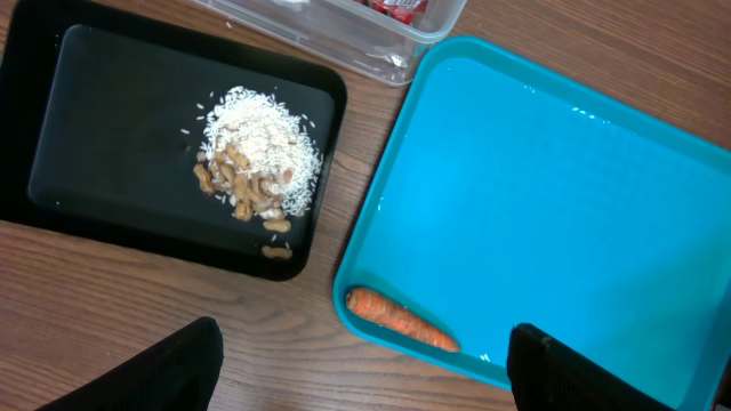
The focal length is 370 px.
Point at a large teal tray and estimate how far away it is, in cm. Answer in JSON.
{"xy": [544, 220], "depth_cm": 37.6}
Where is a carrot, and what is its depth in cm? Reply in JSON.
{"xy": [369, 304], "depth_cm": 33.4}
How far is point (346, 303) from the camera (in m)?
0.34
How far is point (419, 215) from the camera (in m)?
0.36
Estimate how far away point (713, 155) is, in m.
0.38
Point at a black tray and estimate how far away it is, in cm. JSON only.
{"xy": [110, 73], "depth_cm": 33.4}
